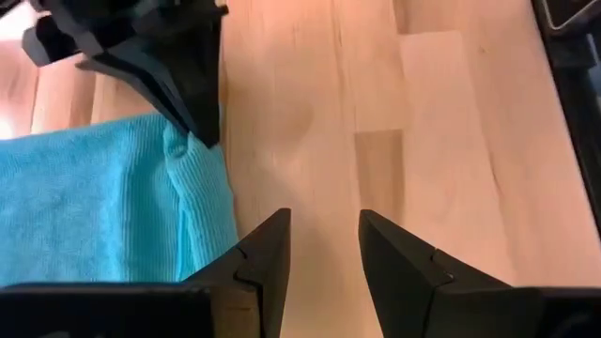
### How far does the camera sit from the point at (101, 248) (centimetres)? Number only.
17.2

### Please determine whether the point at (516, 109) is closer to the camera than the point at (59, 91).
Yes.

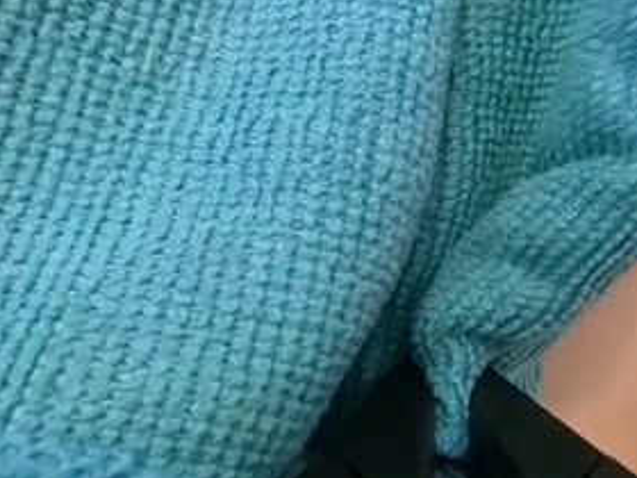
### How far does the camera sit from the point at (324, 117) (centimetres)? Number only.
9.6

